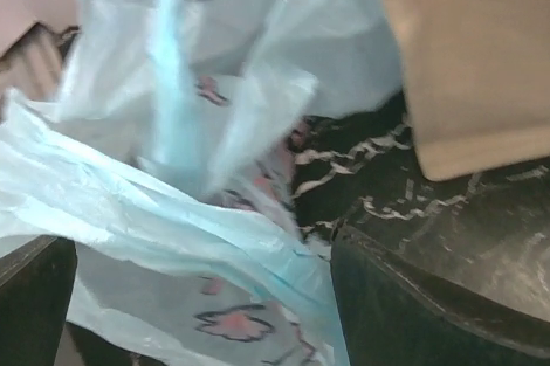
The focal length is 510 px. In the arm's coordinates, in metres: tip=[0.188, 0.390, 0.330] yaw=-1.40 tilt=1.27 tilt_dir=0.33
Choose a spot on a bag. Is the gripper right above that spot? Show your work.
Bag: pixel (529, 25)
Spot straight below the gripper: (201, 234)
Offset right in the picture: about 0.114 m
Offset up in the picture: about 0.108 m
Picture right, in the arm's axes = (cos(yaw), sin(yaw)) = (cos(-1.40), sin(-1.40)) = (0.170, -0.985)
Picture up, in the arm's axes = (-sin(yaw), cos(yaw)) = (0.985, 0.170)
Move = offset right * picture right + offset up * picture up = 0.114 * (0.170, -0.985) + 0.108 * (0.985, 0.170) = (0.126, -0.094) m
New position = tip + move = (0.188, 0.390) + (0.126, -0.094) = (0.314, 0.296) m
Distance to move = sqrt(0.126^2 + (-0.094)^2) = 0.157 m
Lined up (within 0.02 m)? 0.157 >= 0.02, so no
